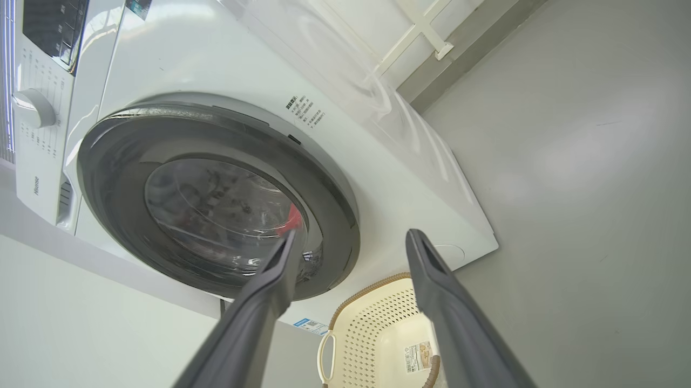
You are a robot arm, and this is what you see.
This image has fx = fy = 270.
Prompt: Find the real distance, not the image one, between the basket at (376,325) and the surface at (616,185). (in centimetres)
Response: 55.5 centimetres

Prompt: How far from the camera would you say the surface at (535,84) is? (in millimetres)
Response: 685 millimetres

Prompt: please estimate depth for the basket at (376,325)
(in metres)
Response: 0.646 metres

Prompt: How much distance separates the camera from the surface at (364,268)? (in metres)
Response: 0.579 metres

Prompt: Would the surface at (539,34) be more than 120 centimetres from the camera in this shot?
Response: no

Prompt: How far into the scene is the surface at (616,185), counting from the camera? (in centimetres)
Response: 42.2 centimetres

